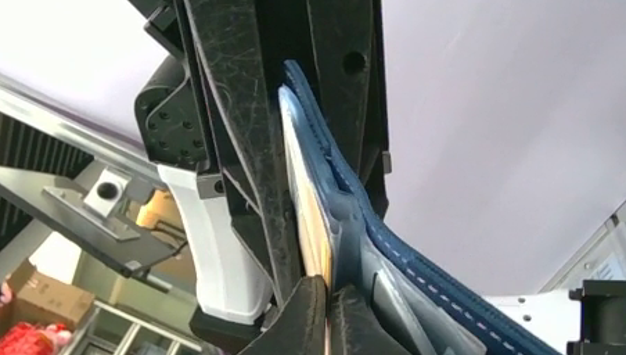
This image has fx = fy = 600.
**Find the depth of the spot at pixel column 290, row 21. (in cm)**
around 19.7 cm

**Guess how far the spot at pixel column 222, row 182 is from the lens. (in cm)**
around 24.1 cm

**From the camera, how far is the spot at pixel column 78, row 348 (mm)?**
around 3974 mm

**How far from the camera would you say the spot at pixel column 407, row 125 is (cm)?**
around 70.1 cm

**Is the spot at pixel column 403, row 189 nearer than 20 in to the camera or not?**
no

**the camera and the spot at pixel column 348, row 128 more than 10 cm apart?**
yes

